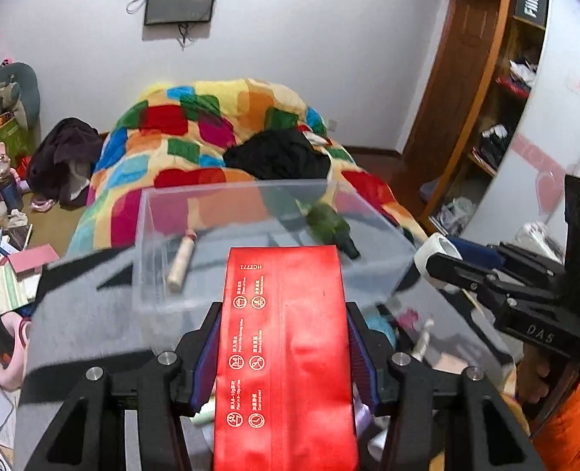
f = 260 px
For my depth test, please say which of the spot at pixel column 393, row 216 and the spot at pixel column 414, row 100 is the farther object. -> The spot at pixel column 414, row 100
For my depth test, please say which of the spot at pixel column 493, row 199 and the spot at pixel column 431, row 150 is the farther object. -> The spot at pixel column 431, row 150
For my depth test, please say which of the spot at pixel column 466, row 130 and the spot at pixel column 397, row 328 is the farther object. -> The spot at pixel column 466, row 130
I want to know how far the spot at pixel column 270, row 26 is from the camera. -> 125.9 cm
